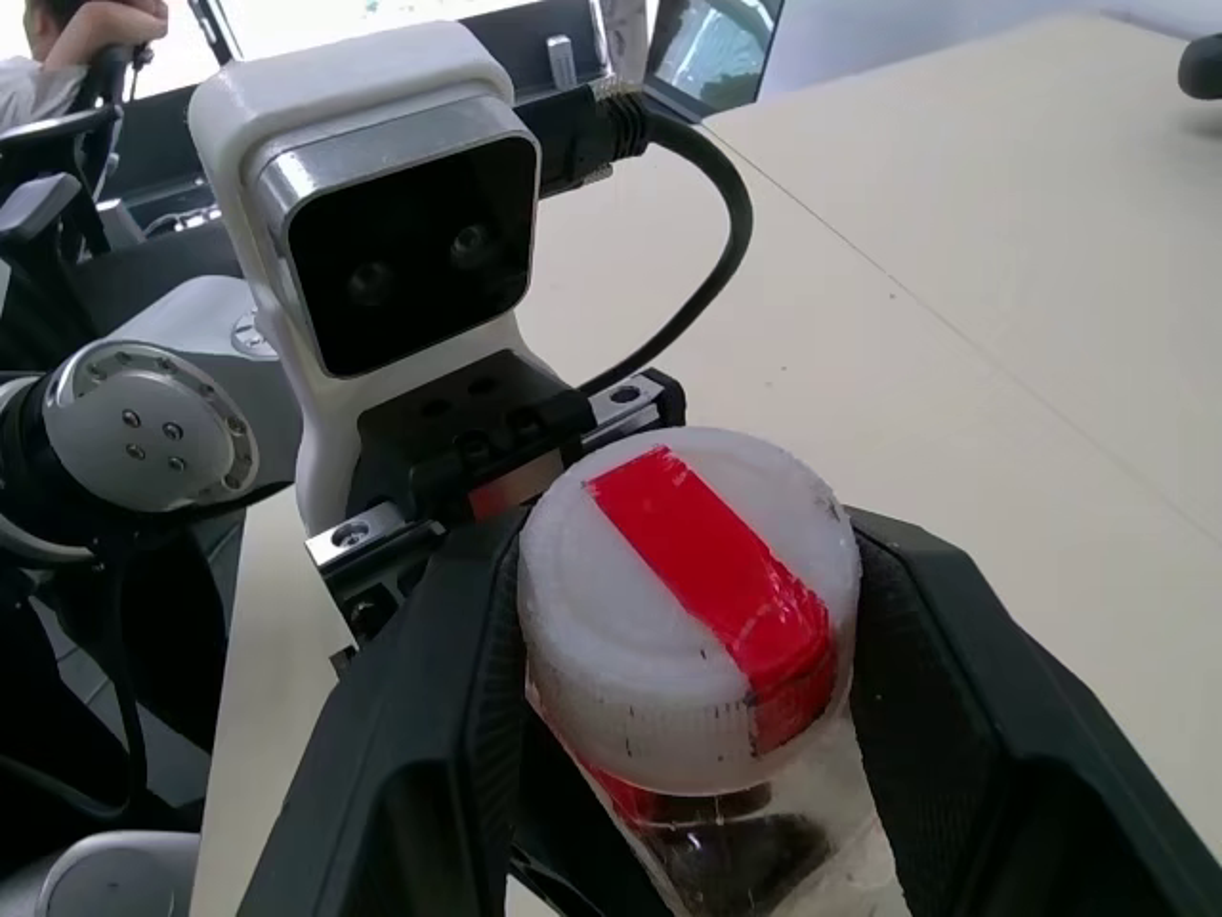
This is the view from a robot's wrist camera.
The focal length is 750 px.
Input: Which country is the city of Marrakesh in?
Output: Marrakesh is in Morocco.
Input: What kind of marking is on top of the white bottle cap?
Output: A strip of bright red tape runs across the top and folds down over the side.
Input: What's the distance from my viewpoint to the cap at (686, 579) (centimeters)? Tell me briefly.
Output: Relative to the camera, the cap at (686, 579) sits at a depth of 8 centimetres.
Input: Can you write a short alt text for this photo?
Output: A black robotic gripper holds a capped clear bottle above a pale tabletop, with a camera and part of a white robot arm behind it.
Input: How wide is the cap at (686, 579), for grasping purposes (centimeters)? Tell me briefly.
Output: The cap at (686, 579) is approximately 4 centimetres in width.
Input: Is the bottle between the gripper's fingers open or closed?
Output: It is closed, with its cap on.
